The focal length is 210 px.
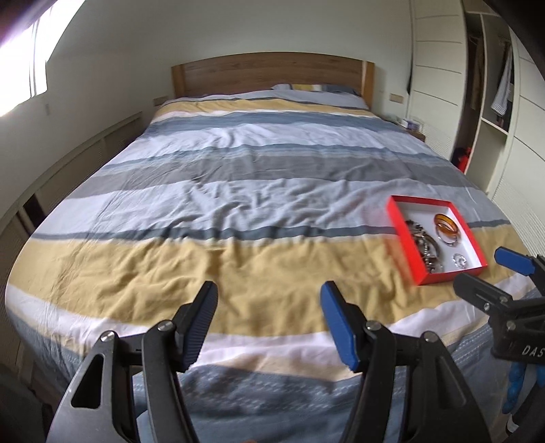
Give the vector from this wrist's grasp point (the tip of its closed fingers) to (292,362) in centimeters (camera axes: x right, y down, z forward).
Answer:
(2.5, 11.1, 6.5)

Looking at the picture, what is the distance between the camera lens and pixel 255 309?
9.81 inches

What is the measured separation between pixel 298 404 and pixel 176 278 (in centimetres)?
24.4

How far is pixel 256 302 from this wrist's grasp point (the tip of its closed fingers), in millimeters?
141

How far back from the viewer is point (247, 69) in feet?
4.641

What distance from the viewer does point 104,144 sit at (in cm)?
120.6

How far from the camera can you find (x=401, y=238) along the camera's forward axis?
348 millimetres

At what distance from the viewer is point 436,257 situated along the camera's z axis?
0.312 metres

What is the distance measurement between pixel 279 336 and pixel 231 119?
3.742 ft

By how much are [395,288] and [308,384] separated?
0.198m

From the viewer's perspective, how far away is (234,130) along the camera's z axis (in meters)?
0.875

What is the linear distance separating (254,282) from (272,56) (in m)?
1.877

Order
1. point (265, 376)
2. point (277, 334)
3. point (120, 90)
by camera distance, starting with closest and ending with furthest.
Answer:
1. point (265, 376)
2. point (277, 334)
3. point (120, 90)

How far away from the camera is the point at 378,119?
1.134 metres

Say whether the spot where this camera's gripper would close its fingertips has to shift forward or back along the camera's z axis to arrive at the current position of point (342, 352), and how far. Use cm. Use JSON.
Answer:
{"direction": "back", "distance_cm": 6.0}

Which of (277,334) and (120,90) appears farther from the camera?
(120,90)

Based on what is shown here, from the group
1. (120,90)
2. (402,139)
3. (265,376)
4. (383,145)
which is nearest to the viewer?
(265,376)

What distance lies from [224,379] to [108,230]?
0.402 meters

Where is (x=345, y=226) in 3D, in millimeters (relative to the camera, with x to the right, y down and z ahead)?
(145, -5, 382)

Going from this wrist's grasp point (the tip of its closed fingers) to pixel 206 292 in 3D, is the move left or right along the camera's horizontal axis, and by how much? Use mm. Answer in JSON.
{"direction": "left", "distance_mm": 31}

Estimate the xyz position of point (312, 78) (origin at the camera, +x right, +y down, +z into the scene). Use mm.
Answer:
(377, -1323, 1464)

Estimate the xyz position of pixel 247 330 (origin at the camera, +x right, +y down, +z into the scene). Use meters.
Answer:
(-0.028, 0.123, 0.233)

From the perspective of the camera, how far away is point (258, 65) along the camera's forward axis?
1.396 meters

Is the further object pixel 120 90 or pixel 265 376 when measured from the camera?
pixel 120 90

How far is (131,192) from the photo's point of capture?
19.28 inches

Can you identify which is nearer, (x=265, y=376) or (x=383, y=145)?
(x=265, y=376)

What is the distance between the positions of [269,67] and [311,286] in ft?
6.100
